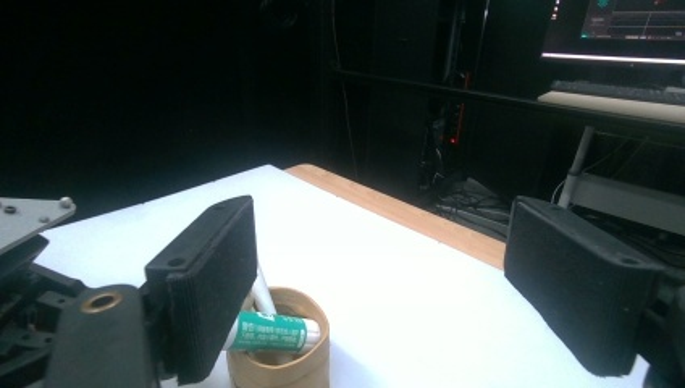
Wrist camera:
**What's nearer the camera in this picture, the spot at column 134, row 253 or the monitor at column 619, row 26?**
spot at column 134, row 253

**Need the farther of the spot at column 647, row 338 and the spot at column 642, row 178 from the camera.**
spot at column 642, row 178

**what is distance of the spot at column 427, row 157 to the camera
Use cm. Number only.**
196.8

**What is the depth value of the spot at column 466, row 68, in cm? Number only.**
196.9

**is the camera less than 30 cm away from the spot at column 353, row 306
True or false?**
false

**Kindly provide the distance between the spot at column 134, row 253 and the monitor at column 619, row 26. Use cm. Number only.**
163.9

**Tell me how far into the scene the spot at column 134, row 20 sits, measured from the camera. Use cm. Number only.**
106.5

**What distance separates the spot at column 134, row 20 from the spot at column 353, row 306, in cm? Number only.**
114.9

